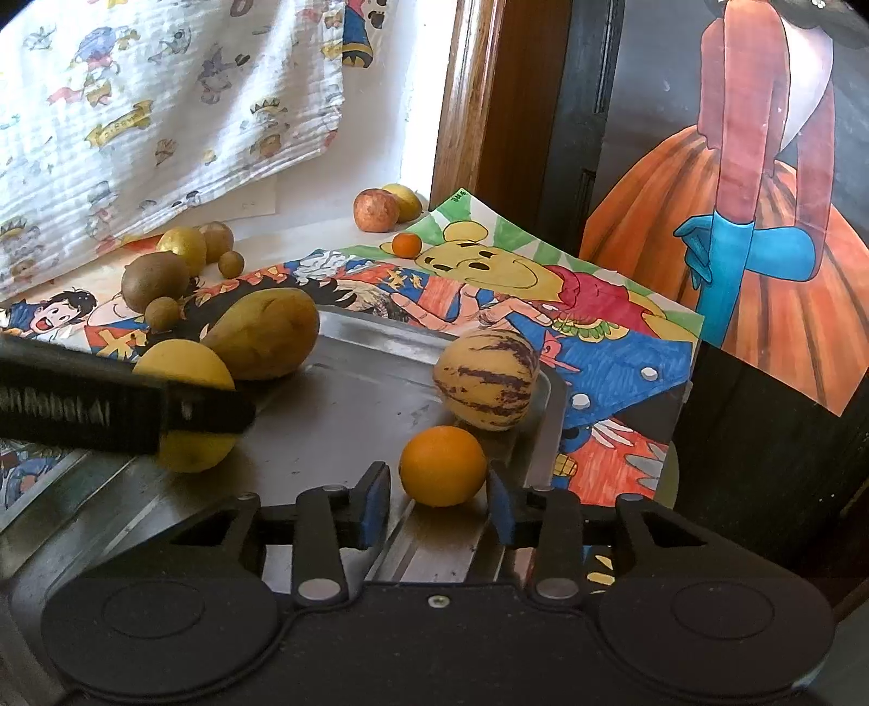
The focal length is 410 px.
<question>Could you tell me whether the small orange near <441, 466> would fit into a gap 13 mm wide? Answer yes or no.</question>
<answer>No</answer>
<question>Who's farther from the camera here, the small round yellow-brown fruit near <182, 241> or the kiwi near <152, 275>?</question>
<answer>The small round yellow-brown fruit</answer>
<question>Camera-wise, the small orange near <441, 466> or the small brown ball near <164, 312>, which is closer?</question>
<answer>The small orange</answer>
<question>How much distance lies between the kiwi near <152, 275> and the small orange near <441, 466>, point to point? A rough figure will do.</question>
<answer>Roughly 273 mm</answer>
